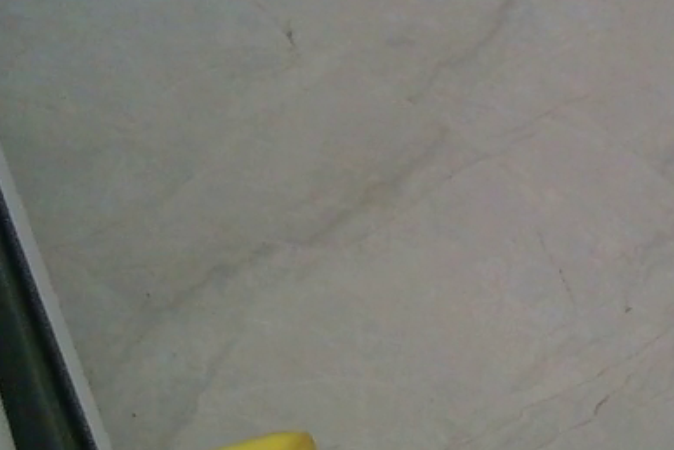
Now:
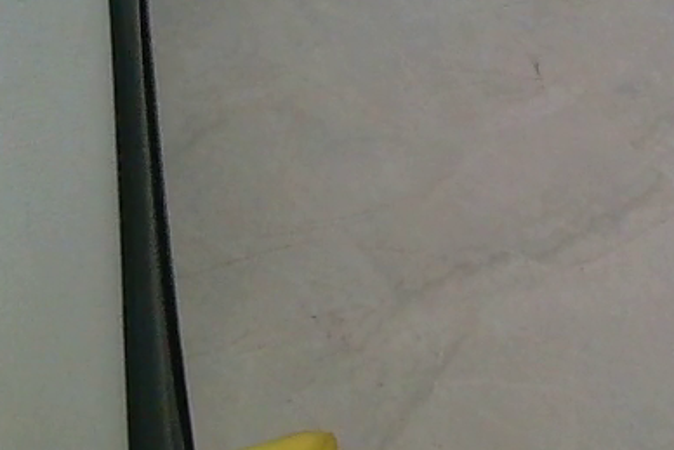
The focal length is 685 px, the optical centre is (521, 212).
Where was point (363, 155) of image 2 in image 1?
[88, 170]
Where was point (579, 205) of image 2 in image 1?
[352, 178]
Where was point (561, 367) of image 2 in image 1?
[346, 354]
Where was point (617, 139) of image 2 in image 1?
[391, 98]
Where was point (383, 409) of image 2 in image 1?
[140, 441]
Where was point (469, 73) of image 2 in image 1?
[209, 56]
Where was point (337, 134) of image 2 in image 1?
[54, 152]
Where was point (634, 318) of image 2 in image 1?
[426, 286]
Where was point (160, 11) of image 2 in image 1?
out of view
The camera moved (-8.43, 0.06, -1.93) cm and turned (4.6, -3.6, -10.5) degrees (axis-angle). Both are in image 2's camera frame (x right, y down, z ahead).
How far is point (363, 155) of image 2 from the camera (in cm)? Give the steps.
Same point in image 1: (88, 170)
Lens distortion: small
Without the rotation = (88, 170) rotated by (-4.6, 3.6, 10.5) degrees = (157, 154)
Shift in x = 157 - 363 = -206 px
Pixels from centre = 157 - 521 = -364 px
Depth = (focal length · move right - pixels from centre · move ahead) / shift = (685 · (-8.43) - (-364) · (-1.93)) / (-206) = (-5774.55 - 702.52) / (-206) = -6477.07 / (-206) = 31.4 cm
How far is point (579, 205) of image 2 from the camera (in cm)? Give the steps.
Same point in image 1: (352, 178)
Lens distortion: small
Without the rotation = (352, 178) rotated by (-4.6, 3.6, 10.5) degrees = (401, 207)
Shift in x = 401 - 579 = -178 px
Pixels from centre = 401 - 521 = -120 px
Depth = (focal length · move right - pixels from centre · move ahead) / shift = (685 · (-8.43) - (-120) · (-1.93)) / (-178) = (-5774.55 - 231.6) / (-178) = -6006.15 / (-178) = 33.7 cm
